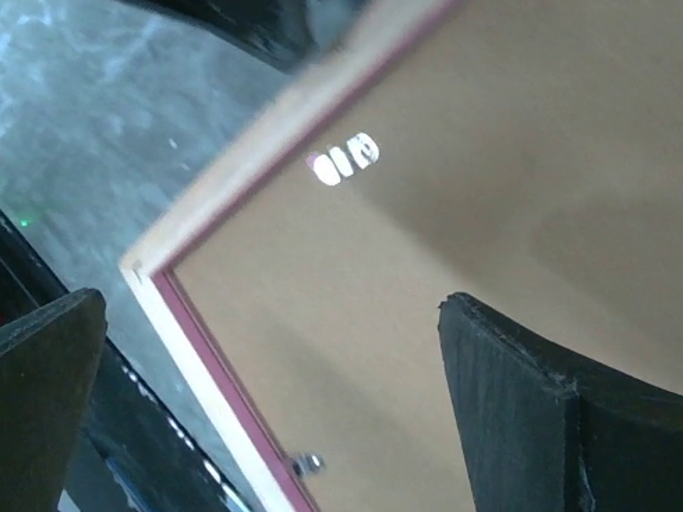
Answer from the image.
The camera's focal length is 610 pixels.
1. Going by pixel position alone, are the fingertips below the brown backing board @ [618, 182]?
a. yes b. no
a
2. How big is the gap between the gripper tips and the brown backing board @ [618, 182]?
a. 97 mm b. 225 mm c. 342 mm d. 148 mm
a
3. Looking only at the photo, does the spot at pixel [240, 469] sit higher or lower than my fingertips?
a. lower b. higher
a
